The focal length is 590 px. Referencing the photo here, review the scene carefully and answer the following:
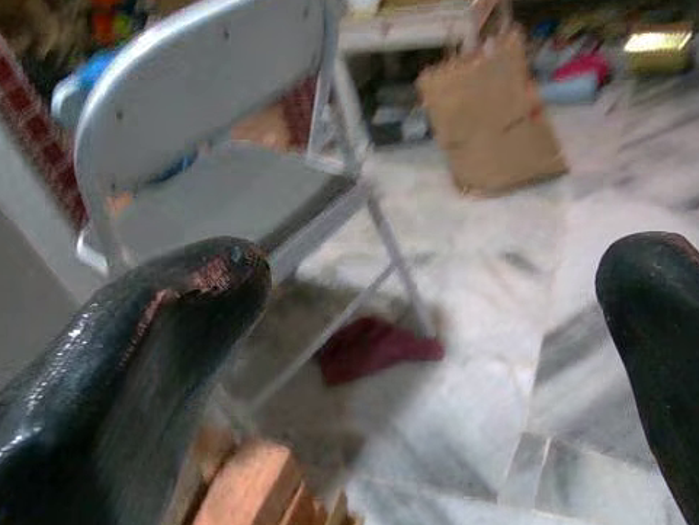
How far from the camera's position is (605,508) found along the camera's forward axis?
81.6cm

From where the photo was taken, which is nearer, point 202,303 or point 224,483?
point 202,303

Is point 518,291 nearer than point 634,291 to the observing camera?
No

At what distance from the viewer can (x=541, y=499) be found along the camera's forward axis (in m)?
0.850

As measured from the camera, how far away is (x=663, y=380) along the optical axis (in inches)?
3.25

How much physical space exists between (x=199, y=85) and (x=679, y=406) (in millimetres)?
645

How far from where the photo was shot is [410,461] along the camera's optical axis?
37.30 inches

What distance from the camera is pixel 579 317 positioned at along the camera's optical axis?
1075 millimetres

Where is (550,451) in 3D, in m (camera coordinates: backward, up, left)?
(-0.898, -0.287, -0.306)

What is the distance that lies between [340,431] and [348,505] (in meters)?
0.136

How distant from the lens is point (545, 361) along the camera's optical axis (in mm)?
1022

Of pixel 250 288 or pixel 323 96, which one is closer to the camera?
pixel 250 288

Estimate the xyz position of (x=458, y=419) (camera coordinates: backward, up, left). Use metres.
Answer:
(-0.981, -0.259, -0.181)

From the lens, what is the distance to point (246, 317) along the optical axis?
3.72 inches

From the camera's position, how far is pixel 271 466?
0.792 m

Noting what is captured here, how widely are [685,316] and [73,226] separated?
108.2 centimetres

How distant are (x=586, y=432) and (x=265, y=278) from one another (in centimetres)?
92.6

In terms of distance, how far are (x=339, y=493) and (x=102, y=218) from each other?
522mm

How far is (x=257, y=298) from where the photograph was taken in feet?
0.318

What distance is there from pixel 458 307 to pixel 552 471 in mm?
384

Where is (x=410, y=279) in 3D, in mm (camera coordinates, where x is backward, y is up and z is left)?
(-1065, -31, -111)

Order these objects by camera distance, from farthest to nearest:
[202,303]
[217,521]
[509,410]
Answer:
[509,410], [217,521], [202,303]

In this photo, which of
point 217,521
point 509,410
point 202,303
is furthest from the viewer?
point 509,410
